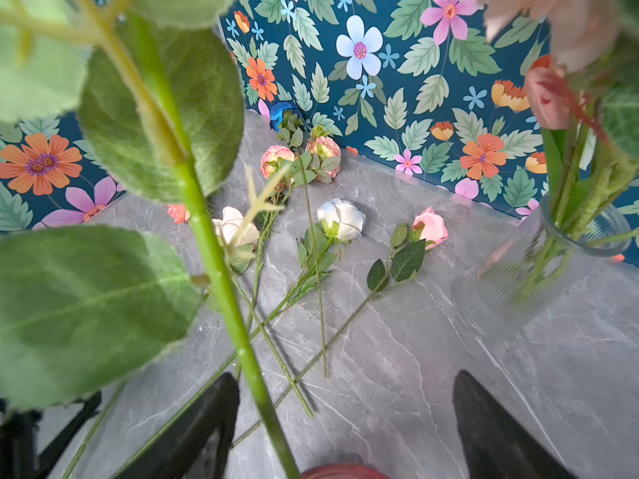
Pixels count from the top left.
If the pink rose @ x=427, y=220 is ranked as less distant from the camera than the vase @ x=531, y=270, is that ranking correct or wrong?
wrong
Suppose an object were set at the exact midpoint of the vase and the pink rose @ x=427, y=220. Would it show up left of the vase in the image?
yes
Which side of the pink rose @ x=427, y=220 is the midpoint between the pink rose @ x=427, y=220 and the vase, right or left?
right
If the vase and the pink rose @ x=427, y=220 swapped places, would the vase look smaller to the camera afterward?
yes
